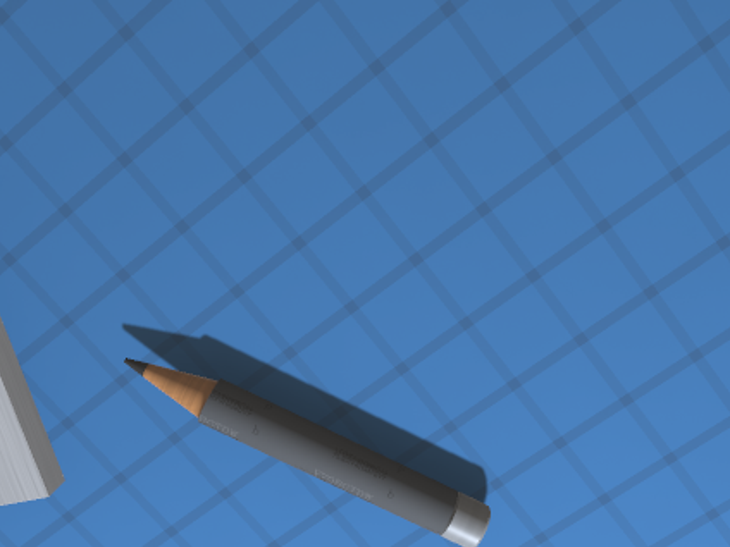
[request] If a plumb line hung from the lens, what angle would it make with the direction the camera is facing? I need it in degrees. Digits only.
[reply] 16
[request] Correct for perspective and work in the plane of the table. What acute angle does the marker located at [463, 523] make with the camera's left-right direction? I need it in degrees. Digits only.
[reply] 26
